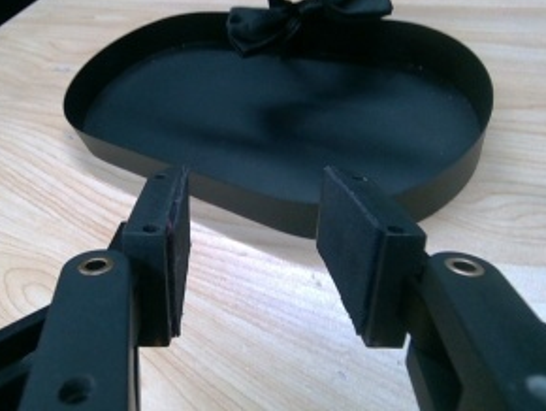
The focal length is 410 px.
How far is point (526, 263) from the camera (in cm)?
17.1
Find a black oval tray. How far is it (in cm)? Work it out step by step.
Pixel: (364, 102)
Edge pixels: (66, 116), (483, 135)
Size in pixels = sqrt((483 - 66)^2 + (135 - 116)^2) = 417 px
True size ≈ 28.0 cm
Depth = focal length * true size / size in pixels = 410 * 28.0 / 417 = 27.5 cm
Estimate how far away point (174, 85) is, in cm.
33.7
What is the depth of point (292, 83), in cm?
29.2
